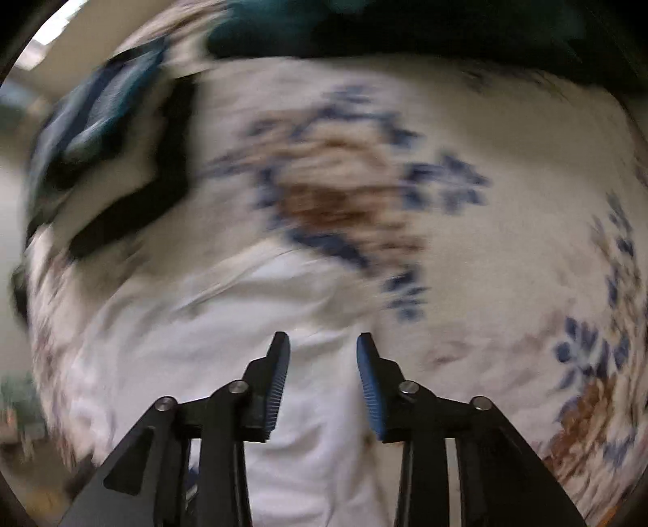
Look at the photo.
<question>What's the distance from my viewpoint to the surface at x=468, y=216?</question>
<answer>19.4 centimeters</answer>
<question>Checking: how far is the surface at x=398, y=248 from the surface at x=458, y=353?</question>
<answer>10.3 centimeters</answer>
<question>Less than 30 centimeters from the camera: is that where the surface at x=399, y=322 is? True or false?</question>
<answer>true</answer>
